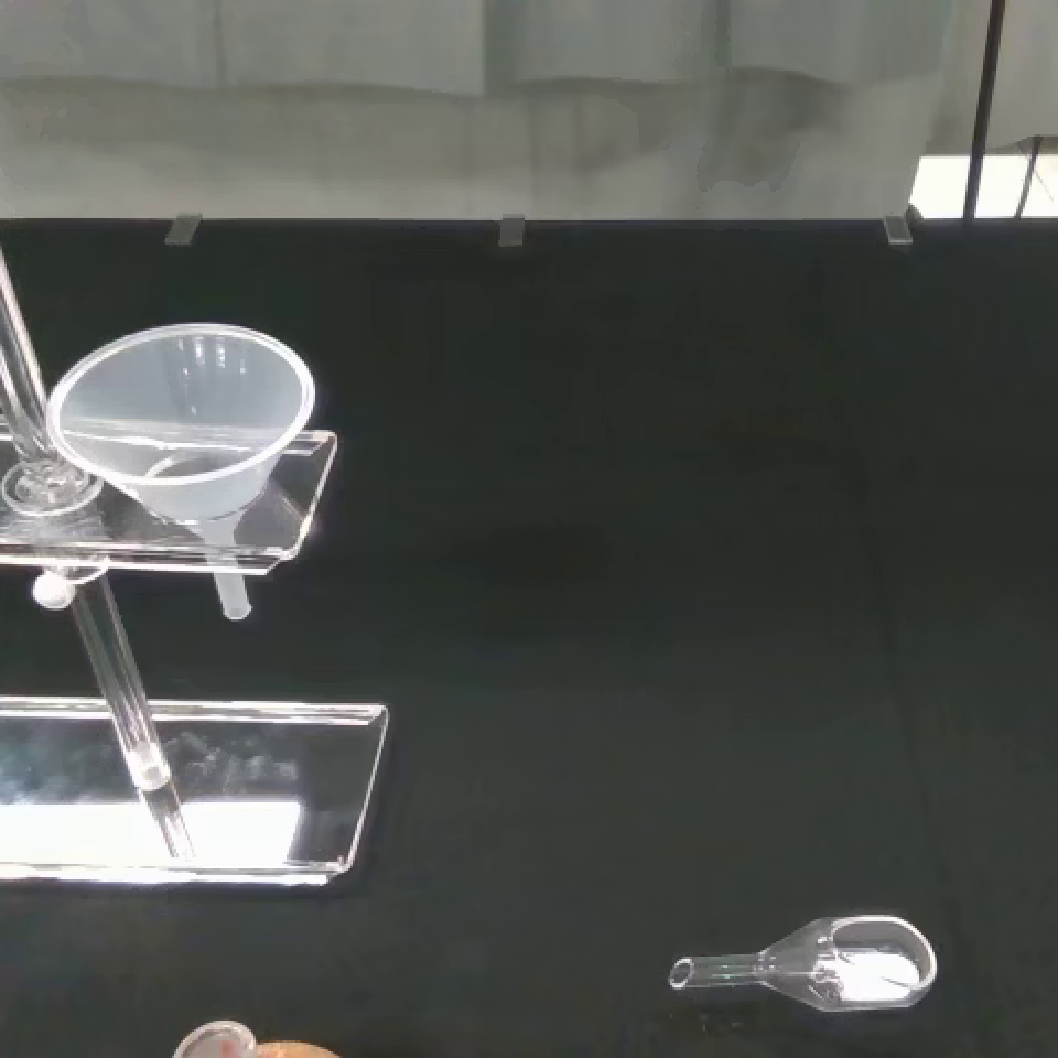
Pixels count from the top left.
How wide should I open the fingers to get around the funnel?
0.080 meters
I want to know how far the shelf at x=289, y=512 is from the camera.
0.499 meters
